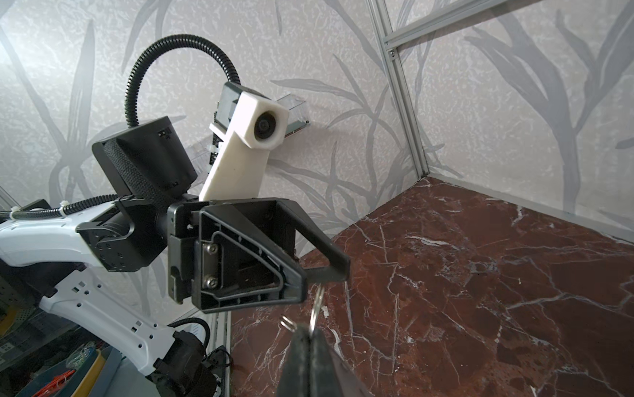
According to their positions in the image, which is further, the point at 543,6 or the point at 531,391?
the point at 543,6

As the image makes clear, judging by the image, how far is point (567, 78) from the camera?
1.363 feet

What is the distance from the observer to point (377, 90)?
755mm

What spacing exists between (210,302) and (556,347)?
0.442 meters

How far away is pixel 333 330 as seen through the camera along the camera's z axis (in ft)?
1.630

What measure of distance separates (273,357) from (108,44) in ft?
2.418

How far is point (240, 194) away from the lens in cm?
19.6

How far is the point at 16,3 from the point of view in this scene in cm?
46.9

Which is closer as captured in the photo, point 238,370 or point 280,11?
point 238,370

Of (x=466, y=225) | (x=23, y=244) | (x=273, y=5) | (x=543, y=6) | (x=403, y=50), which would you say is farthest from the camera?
(x=403, y=50)

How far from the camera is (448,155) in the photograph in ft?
2.415

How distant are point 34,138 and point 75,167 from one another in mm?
91

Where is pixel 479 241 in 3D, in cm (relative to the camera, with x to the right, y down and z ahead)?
(33.1, 8.4, 52.2)

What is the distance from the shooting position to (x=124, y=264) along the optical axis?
23.4 cm

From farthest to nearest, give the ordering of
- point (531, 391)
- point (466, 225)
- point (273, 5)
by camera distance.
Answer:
point (273, 5) > point (466, 225) > point (531, 391)

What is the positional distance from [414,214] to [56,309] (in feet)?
2.409

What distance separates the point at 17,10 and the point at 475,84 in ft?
3.162

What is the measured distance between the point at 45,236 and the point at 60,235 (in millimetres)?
25

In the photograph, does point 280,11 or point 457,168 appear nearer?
point 280,11

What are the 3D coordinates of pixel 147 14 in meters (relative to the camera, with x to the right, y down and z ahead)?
(-0.383, -0.388, 0.539)

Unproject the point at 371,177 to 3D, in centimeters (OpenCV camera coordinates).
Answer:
(17.9, -6.5, 83.3)

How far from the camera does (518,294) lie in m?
0.409

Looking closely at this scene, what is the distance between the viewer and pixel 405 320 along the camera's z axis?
1.489ft
